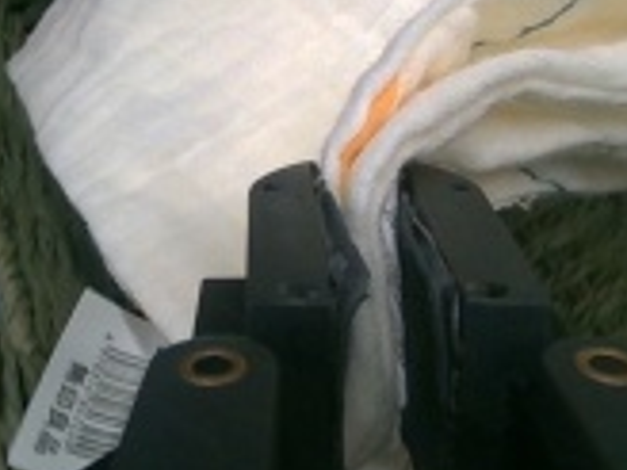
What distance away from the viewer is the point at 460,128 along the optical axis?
111 millimetres

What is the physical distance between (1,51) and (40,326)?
0.120 m

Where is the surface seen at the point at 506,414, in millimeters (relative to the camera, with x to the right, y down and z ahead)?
(18, 16, 78)

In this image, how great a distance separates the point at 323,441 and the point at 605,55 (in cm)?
6.1

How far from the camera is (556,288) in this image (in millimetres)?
212

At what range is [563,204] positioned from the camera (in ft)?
0.733

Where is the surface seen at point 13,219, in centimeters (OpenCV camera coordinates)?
(-6.9, -0.4, 18.9)

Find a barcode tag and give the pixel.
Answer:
(86, 395)

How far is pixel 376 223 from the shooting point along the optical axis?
0.336 feet

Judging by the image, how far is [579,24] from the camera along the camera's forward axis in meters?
0.115

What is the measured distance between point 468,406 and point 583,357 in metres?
0.011

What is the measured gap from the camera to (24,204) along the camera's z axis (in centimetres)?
20.2

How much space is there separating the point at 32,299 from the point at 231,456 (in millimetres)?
124

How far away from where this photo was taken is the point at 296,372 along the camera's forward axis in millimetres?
80

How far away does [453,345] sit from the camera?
78 millimetres
